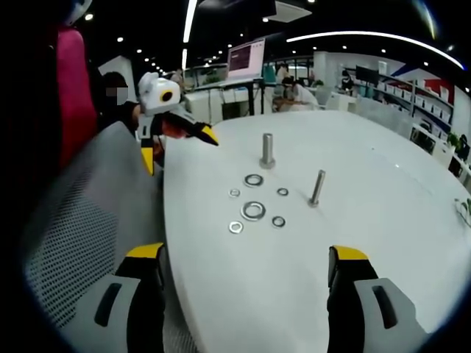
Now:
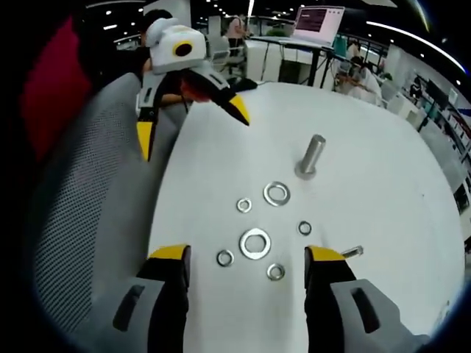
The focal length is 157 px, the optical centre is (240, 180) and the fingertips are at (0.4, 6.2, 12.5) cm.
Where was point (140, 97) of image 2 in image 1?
[138, 132]
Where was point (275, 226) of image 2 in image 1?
[261, 197]
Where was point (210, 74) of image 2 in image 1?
[184, 114]
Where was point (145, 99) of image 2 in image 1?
[143, 133]
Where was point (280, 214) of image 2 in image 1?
[261, 190]
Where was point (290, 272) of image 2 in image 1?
[287, 219]
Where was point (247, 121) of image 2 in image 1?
[217, 143]
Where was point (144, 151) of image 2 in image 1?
[149, 167]
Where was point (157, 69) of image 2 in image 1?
[149, 112]
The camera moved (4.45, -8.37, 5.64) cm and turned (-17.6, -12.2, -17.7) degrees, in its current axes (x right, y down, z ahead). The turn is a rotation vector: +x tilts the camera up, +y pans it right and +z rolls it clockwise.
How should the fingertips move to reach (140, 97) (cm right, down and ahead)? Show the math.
In image 1: (138, 132)
Lens distortion: too large to triangulate
Depth ≈ 14.6 cm
Right of the camera ≈ -12.6 cm
Down from the camera ≈ -10.4 cm
Offset = (right, down, depth) - fingertips = (-12.6, -10.4, 14.6) - (0.4, 6.2, 12.5) = (-13.0, -16.6, 2.1) cm
If I closed now, would that point be between the fingertips? no
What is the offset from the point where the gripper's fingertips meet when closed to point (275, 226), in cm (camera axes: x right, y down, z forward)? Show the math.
In image 1: (261, 197)
Lens distortion: small
Corrected for the turn = (261, 197) rotated by (17.6, 12.2, 17.7) degrees = (298, 160)
Shift in y = 160 - 226 = -66 px
Pixels from centre = 160 - 180 = -20 px
Depth = (focal length · move down - pixels from centre · move ahead) / shift = (157 · (-8.37) - (-20) · 5.64) / (-66) = (-1314.09 - (-112.8)) / (-66) = -1201.29 / (-66) = 18.2 cm
Right of the camera ≈ 4.3 cm
Down from the camera ≈ 5.6 cm
Offset = (right, down, depth) - fingertips = (4.3, 5.6, 18.2) - (0.4, 6.2, 12.5) = (3.9, -0.6, 5.7) cm
If I closed now, would that point be between the fingertips? no
